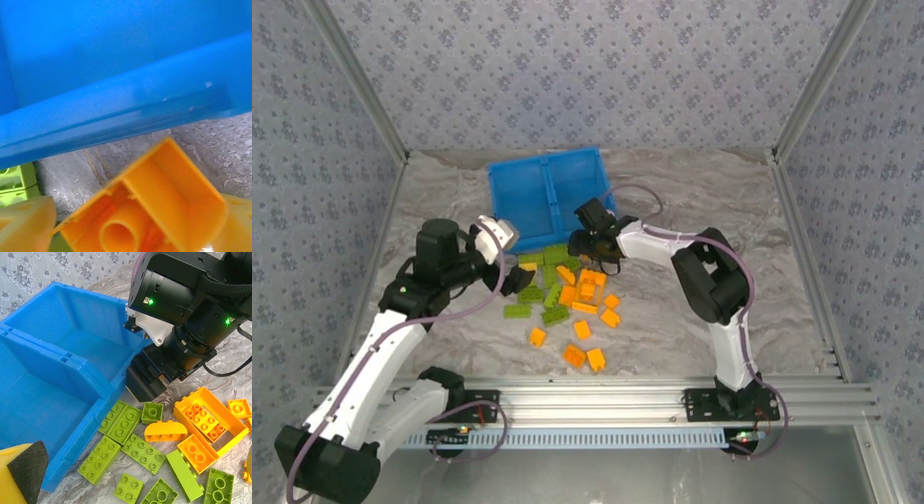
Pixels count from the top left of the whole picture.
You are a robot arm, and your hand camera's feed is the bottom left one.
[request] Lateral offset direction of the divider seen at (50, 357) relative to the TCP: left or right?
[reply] Should be left.
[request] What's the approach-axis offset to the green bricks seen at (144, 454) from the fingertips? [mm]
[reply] Still 162 millimeters.
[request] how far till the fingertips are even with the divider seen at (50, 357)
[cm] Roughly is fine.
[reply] Estimated 22 centimeters.
